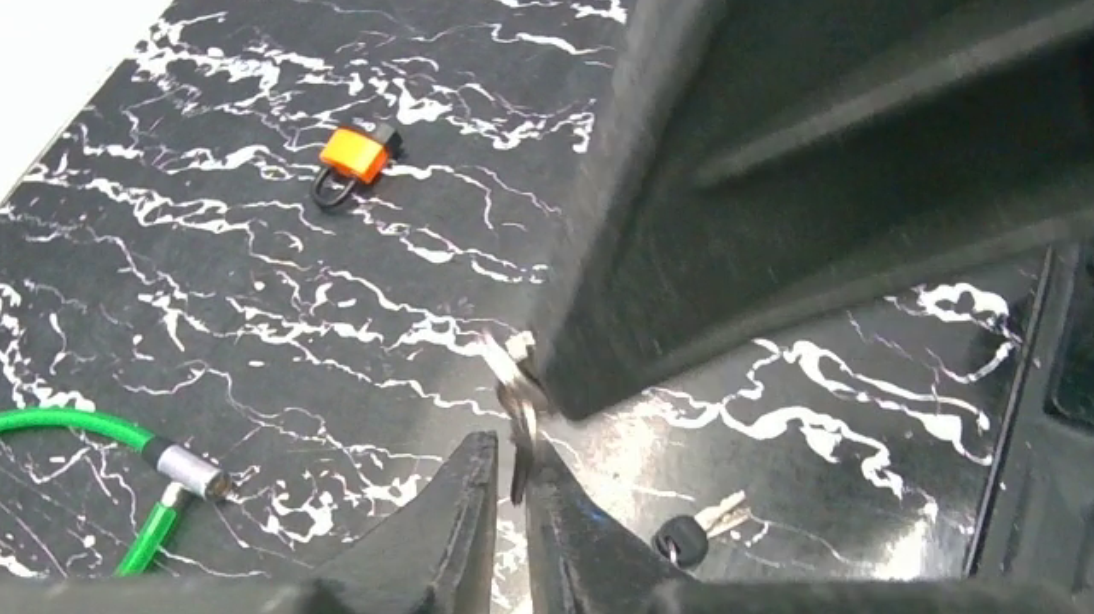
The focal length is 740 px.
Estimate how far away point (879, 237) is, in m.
0.092
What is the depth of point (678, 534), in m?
0.374
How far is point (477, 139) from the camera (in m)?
0.522
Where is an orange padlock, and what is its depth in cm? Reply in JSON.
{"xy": [359, 149], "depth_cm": 51.1}
